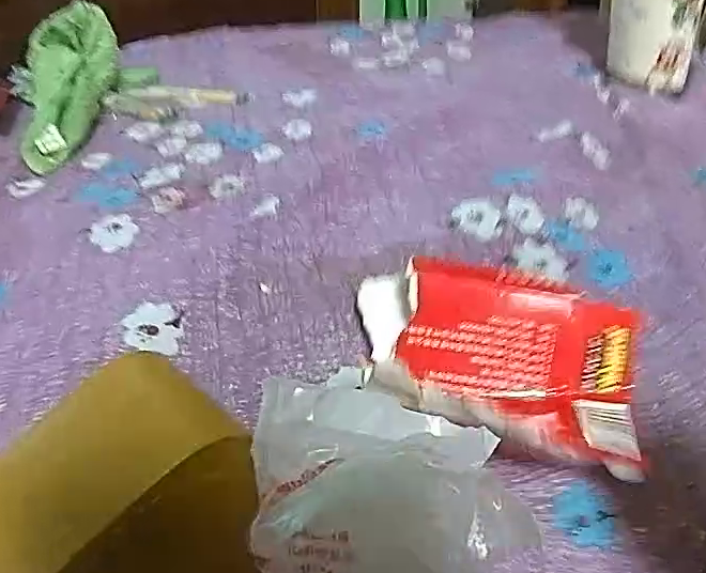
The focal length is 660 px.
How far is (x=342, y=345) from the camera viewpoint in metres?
0.229

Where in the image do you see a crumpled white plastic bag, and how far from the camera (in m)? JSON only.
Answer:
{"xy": [373, 517], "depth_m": 0.092}

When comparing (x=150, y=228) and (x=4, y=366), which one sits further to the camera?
(x=150, y=228)

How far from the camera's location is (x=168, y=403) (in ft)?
0.410

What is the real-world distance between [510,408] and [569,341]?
31 mm

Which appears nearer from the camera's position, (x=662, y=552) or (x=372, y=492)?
(x=372, y=492)

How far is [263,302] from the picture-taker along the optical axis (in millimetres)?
250

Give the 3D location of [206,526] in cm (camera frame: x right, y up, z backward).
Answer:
(-2.8, -4.5, -11.6)

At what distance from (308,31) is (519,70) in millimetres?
195

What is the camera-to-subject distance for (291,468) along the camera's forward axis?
10.2 centimetres

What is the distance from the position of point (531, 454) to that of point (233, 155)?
0.794ft

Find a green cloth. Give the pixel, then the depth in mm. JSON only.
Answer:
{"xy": [68, 79], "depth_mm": 390}

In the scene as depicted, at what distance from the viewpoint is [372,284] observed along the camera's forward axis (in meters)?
0.253

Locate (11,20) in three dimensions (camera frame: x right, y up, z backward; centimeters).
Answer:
(-34.5, 29.8, -58.5)

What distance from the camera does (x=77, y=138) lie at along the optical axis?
378mm

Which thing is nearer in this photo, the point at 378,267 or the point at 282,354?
the point at 282,354

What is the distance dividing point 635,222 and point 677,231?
0.023 meters

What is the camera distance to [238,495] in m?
0.120

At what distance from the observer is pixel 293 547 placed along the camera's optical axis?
8.9cm

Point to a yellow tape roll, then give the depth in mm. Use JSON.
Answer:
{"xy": [106, 507], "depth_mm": 104}

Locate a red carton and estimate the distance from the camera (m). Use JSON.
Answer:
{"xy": [512, 357], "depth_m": 0.199}
